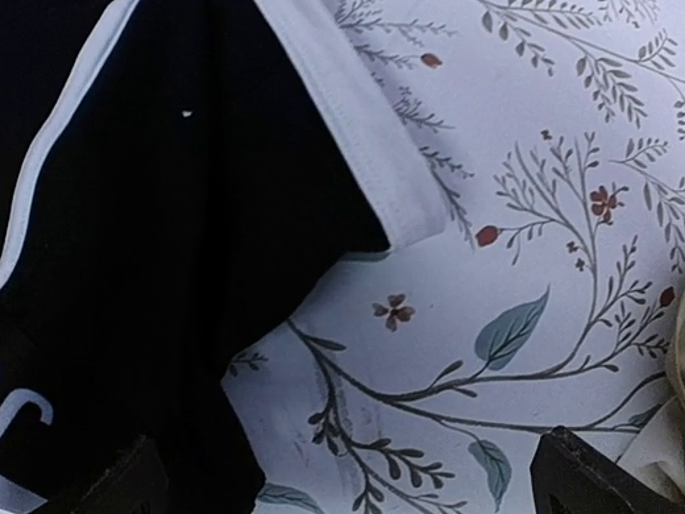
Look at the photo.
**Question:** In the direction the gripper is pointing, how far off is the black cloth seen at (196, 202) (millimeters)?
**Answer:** about 37 mm

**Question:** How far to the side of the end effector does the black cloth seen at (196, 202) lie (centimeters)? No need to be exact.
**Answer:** left: 4 cm

